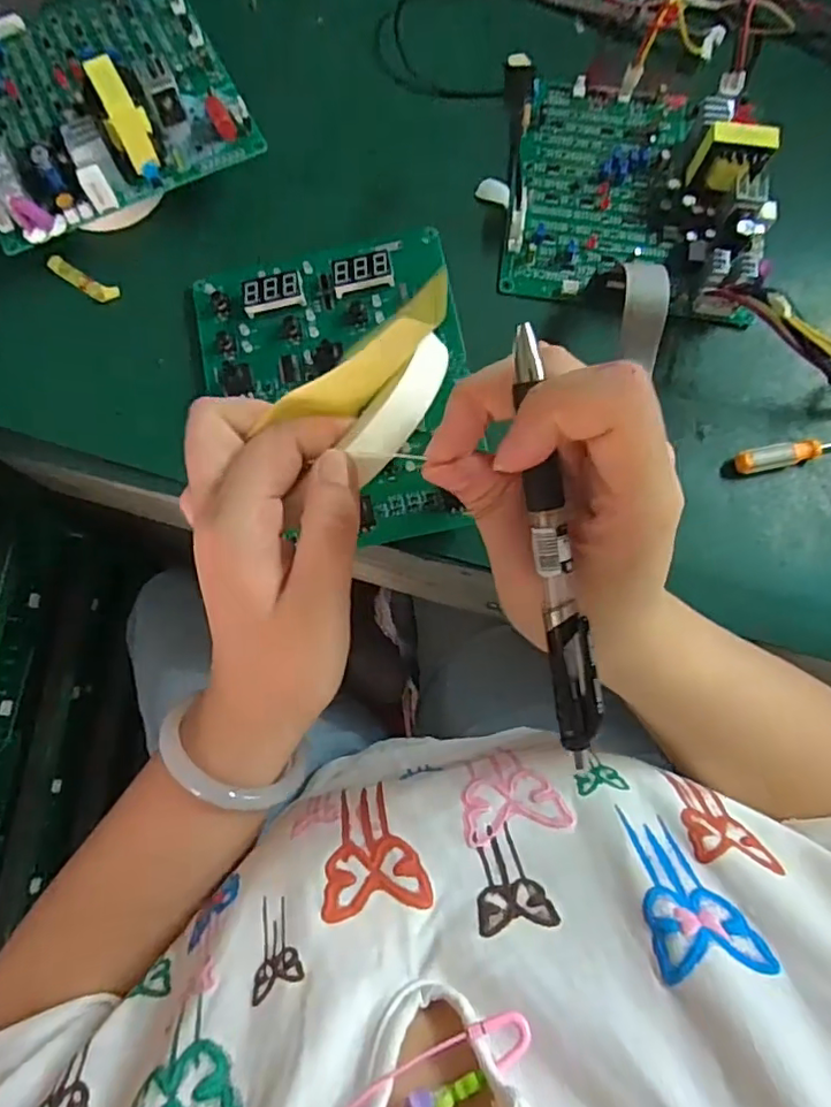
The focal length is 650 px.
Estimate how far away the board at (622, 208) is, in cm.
44.7
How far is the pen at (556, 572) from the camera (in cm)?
20.5
